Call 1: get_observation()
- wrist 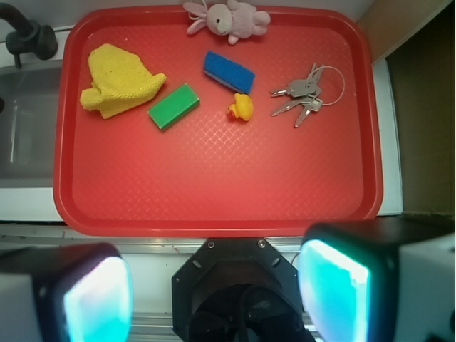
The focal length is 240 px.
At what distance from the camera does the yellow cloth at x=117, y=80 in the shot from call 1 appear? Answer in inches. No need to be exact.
11 in.

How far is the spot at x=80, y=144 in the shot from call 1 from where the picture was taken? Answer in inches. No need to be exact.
11 in.

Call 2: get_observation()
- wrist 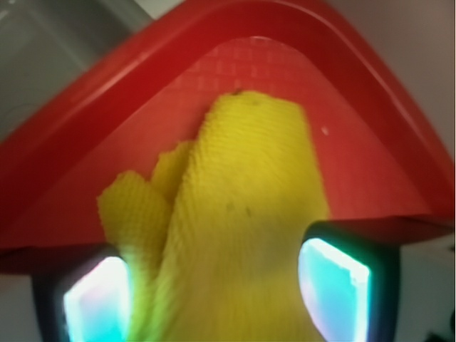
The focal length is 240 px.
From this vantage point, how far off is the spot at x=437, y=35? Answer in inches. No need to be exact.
5 in.

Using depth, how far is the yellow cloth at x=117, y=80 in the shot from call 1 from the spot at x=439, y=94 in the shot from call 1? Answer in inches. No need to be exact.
14 in.

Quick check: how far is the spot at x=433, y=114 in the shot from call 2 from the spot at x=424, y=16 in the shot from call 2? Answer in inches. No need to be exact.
3 in.

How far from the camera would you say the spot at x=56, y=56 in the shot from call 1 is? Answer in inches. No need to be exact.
12 in.

